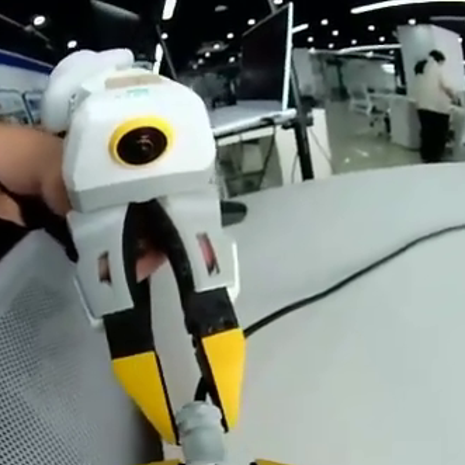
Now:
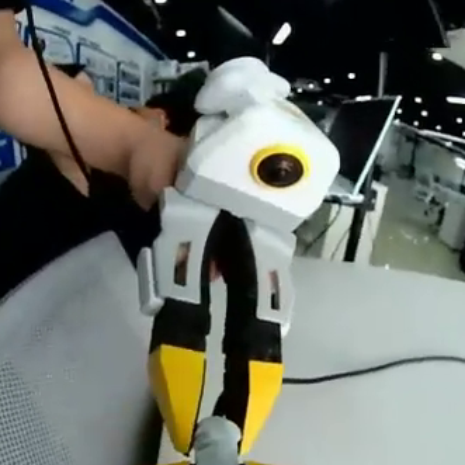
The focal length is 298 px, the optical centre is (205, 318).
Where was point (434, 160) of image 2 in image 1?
[362, 74]
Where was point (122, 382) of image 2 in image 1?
[100, 375]
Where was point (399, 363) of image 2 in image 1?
[397, 251]
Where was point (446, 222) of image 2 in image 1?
[394, 126]
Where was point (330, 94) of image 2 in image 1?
[238, 48]
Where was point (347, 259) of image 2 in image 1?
[307, 177]
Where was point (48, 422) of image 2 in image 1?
[23, 442]
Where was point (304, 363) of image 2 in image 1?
[293, 284]
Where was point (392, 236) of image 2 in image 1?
[348, 158]
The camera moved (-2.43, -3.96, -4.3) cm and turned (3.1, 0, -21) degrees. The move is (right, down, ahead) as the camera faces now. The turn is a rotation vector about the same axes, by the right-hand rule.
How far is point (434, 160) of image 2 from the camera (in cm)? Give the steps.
In image 1: (362, 74)
Lens distortion: too large to triangulate
Depth ≈ 331.5 cm
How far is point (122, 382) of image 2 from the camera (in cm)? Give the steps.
In image 1: (100, 375)
Lens distortion: too large to triangulate
Depth ≈ 29.4 cm
